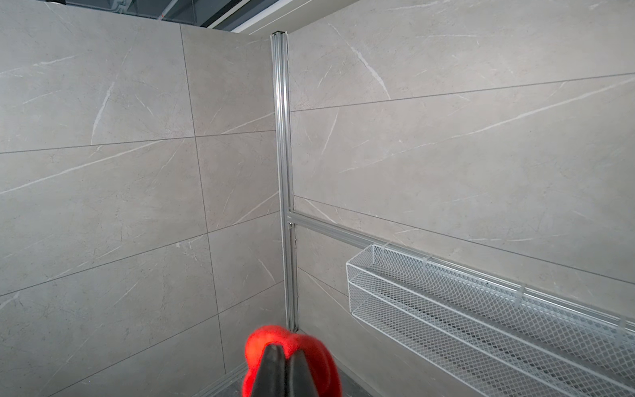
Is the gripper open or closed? The gripper looks closed.
Does the surface at (334, 16) lie farther from the camera than the surface at (440, 57)? Yes.
Estimate the camera's range to the surface at (215, 164). (Unit: inches) 28.6 in.
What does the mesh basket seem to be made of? White metal wire
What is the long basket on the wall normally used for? Holding or storing small items
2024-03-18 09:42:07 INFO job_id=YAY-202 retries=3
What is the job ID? The job ID is YAY-202.
What's the depth to the spot at (315, 358), in inches? 3.7 in.
